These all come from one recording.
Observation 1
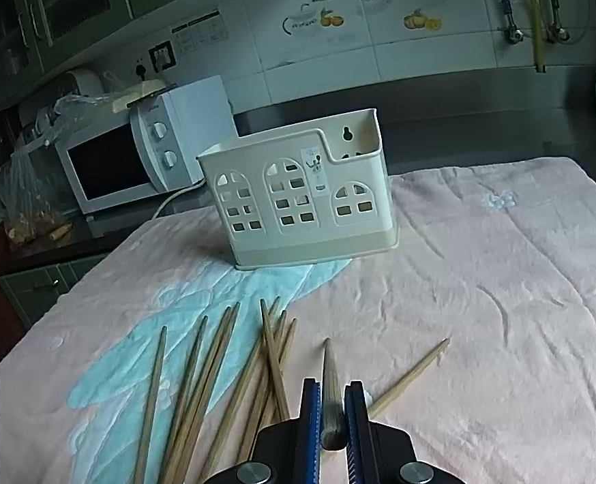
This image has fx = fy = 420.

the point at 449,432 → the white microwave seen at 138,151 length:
96 centimetres
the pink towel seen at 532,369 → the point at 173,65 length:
133 centimetres
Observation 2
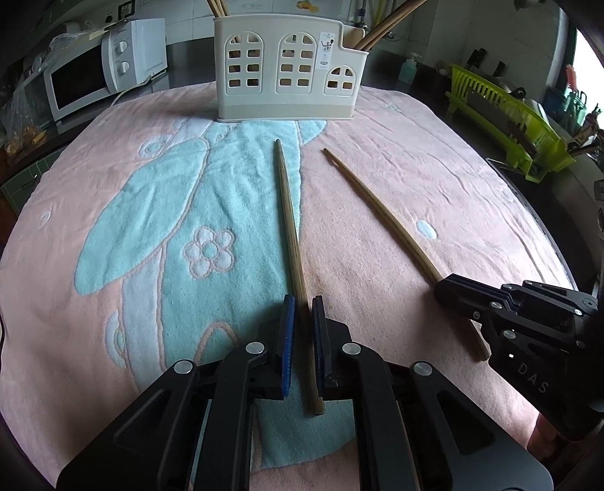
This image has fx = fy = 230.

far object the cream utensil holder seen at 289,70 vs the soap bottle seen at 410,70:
The soap bottle
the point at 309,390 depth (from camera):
10 centimetres
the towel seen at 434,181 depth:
23 centimetres
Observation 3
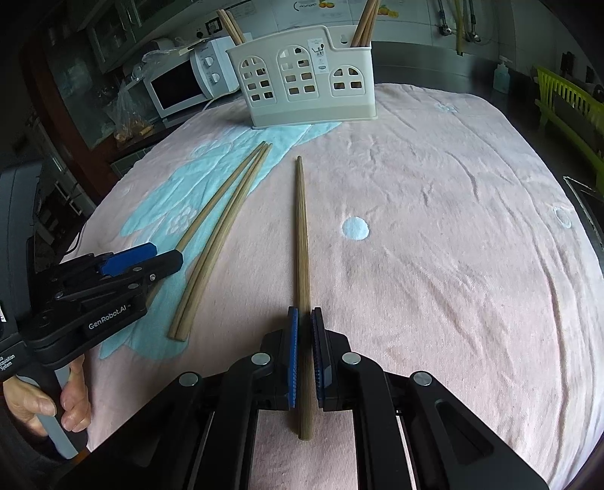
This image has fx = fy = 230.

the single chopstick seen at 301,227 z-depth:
17 centimetres
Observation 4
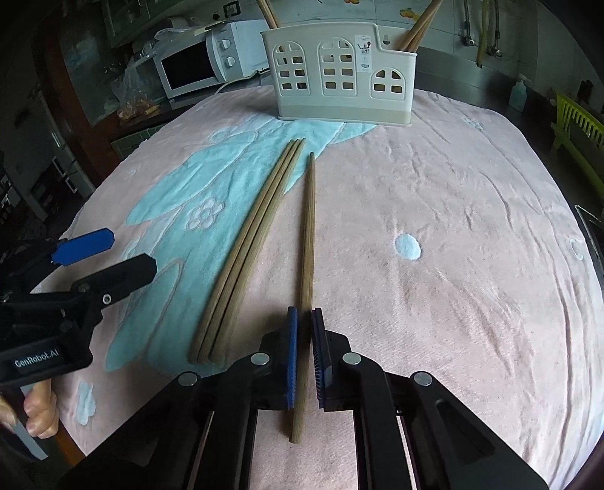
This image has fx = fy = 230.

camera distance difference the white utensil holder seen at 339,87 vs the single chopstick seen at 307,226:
7 centimetres
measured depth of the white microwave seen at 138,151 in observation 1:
97 centimetres
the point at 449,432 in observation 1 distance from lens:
22 centimetres
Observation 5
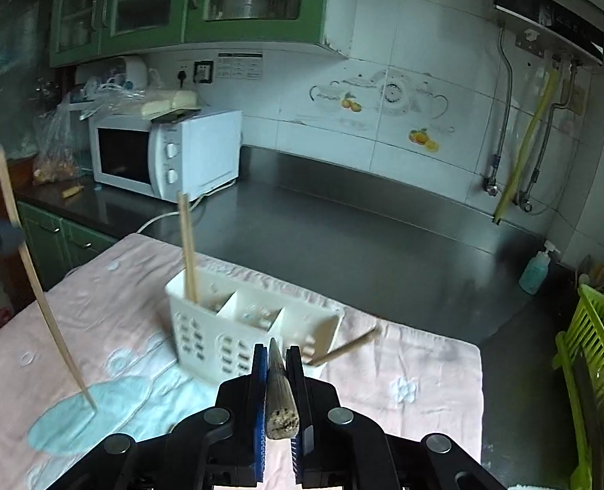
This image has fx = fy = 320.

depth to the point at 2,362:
31 centimetres
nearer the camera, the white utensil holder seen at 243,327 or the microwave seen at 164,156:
The white utensil holder
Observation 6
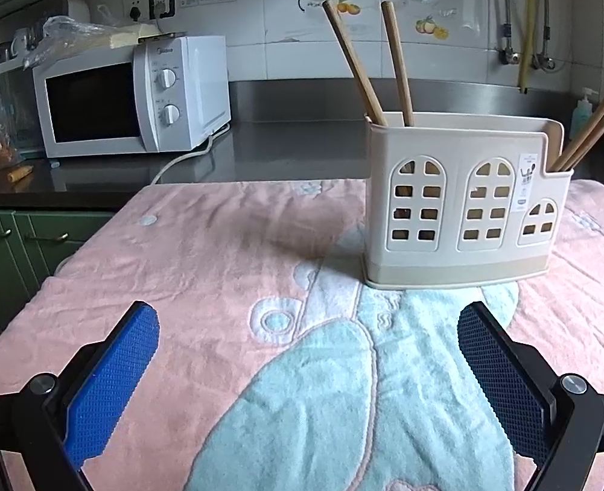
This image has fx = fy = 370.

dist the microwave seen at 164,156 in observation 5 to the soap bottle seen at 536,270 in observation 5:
110 centimetres
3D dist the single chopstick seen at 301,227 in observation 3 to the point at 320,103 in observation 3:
21 centimetres
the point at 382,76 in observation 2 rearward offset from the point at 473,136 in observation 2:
31 centimetres
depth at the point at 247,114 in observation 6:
103 centimetres
